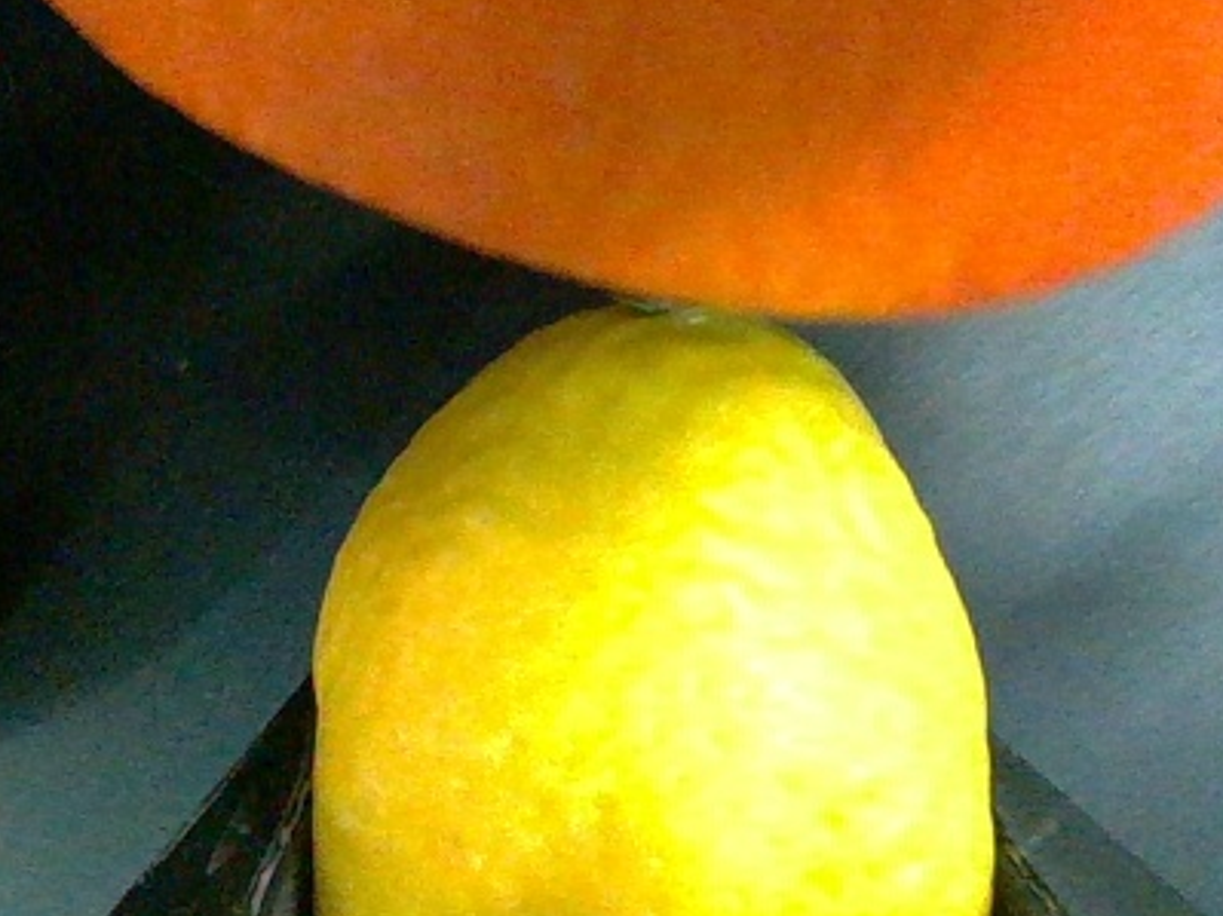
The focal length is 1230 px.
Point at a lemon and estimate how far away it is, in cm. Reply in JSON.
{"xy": [651, 742], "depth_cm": 6.6}
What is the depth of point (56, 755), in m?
0.151
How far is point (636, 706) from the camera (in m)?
0.066
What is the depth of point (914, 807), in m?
0.070
